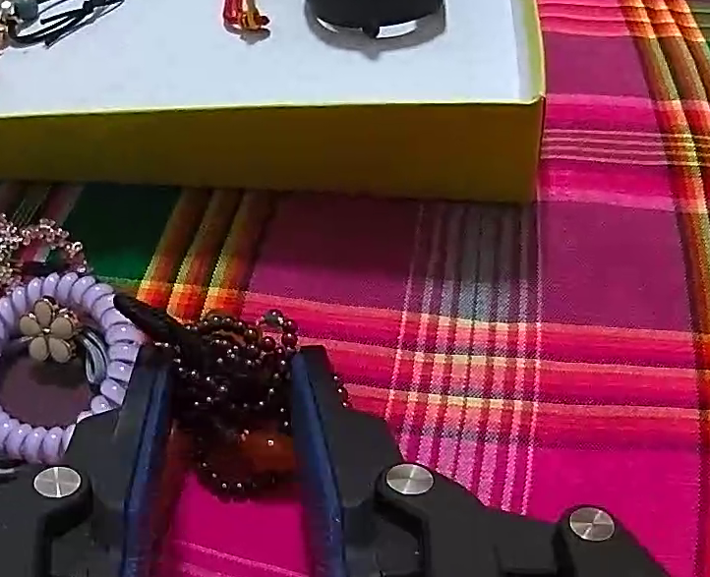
What distance is point x=572, y=1 from the camera at in millimeters? A rough figure will do.
=> 199
Depth check: which is nearer the camera, point x=235, y=302 or point x=234, y=407?
=> point x=234, y=407
Is the camera more than 90 millimetres away from point x=389, y=297? True or false?
=> True.
Which one is less deep in the scene, point x=330, y=541 or point x=329, y=375?
=> point x=330, y=541
Can you tell how far point x=354, y=423 is from the camera in millimeters? A rough figure will do.
=> 98
